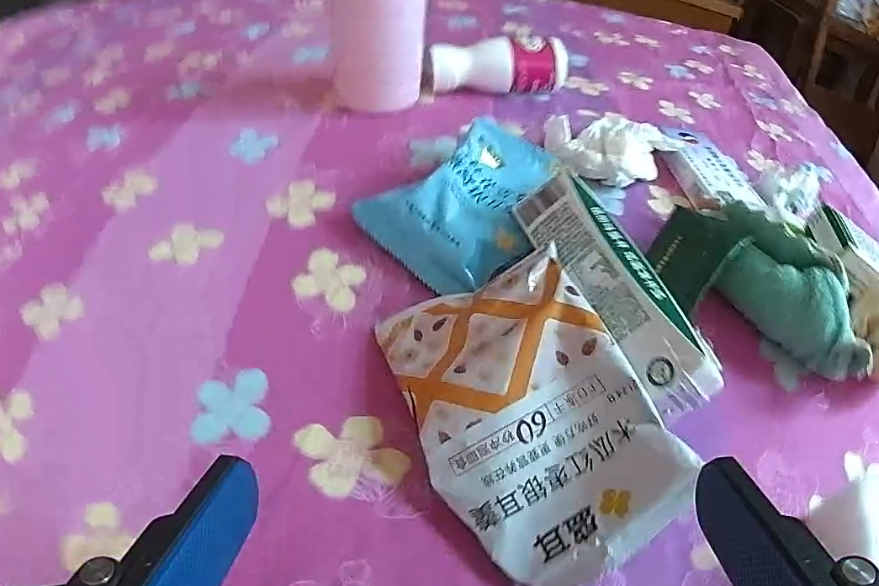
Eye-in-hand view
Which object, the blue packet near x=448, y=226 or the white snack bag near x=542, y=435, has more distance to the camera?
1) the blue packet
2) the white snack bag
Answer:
1
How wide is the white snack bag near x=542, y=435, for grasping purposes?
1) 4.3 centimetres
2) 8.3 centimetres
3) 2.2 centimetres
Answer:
2
